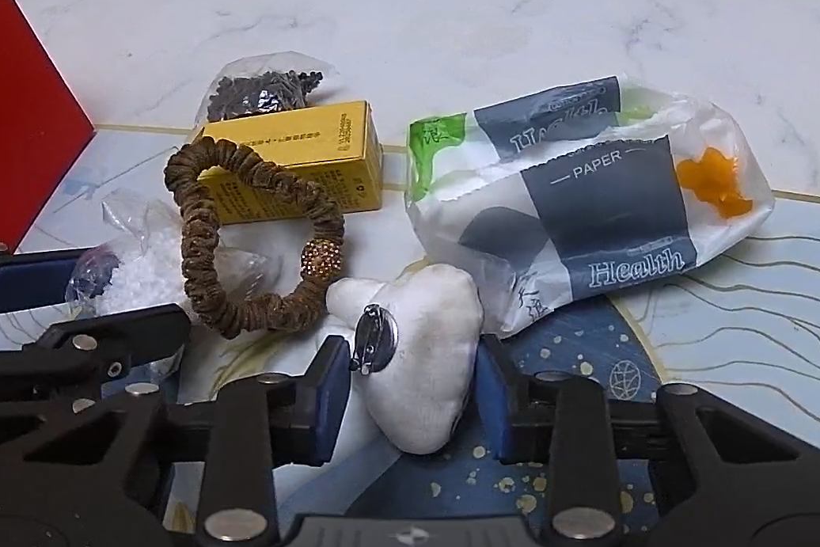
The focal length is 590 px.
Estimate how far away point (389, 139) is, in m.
0.251
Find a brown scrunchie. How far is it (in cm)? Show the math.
Location: (295, 311)
Opposite edges: (243, 145), (277, 330)
Apparent span = √((277 − 243)² + (330 − 145)²) = 188 px
Real span ≈ 6.6 cm
Depth = focal length × real span / apparent span = 590 × 6.6 / 188 = 20.7 cm
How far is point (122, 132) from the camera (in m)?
0.291
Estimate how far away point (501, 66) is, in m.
0.270
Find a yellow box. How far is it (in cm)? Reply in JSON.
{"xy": [330, 143], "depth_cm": 21.2}
